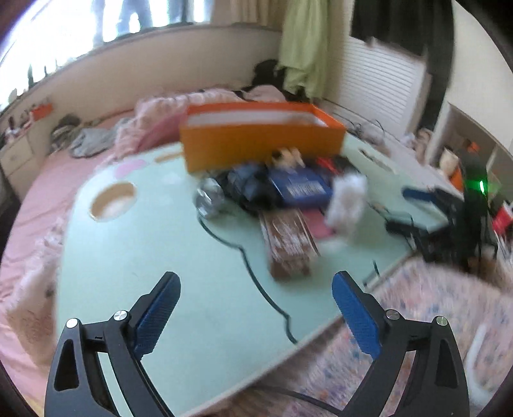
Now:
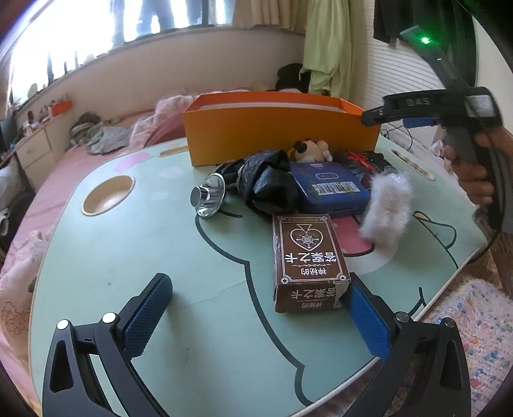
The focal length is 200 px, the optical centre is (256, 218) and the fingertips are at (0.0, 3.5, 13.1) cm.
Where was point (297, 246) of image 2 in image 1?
[280, 235]
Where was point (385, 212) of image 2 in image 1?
[343, 208]
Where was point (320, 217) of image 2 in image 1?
[294, 213]
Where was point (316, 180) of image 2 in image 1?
[290, 184]
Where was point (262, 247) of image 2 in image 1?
[252, 236]
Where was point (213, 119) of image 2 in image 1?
[206, 135]
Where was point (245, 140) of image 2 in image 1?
[232, 150]
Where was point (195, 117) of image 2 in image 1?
[191, 133]
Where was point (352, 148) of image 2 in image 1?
[321, 153]
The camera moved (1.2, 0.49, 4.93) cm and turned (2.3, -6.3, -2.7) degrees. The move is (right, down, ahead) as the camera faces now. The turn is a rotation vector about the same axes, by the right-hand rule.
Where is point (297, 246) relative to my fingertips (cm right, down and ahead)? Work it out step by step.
Same point in image 1: (280, 235)
Lens distortion: small
With the camera's turn undone = (280, 235) rotated by (-2.3, 6.3, 2.7) degrees = (302, 245)
Shift in x = 302 - 297 = 5 px, too small to triangulate
Depth by eye ≈ 10.9 cm
Right of the camera = (x - centre x) * depth / focal length = (297 - 256) * 10.9 / 200 = 2.2 cm
Down from the camera = (y - centre y) * depth / focal length = (246 - 218) * 10.9 / 200 = 1.5 cm
Offset = (right, down, depth) - fingertips = (2.2, 1.5, 10.9) - (0.0, 3.5, 13.1) = (2.2, -2.0, -2.2) cm
Would the fingertips close on that exact spot? no
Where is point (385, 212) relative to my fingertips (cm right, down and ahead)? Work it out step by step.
Same point in image 1: (343, 208)
Lens distortion: too large to triangulate
Depth by eye ≈ 12.1 cm
Right of the camera ≈ 9.2 cm
Down from the camera ≈ -0.5 cm
Offset = (right, down, depth) - fingertips = (9.2, -0.5, 12.1) - (0.0, 3.5, 13.1) = (9.2, -4.0, -1.0) cm
Would the fingertips close on that exact spot? no
